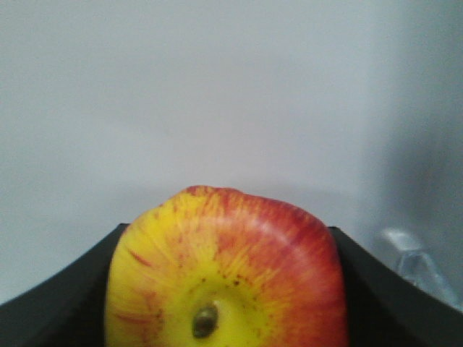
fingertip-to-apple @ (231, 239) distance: 3.3 cm
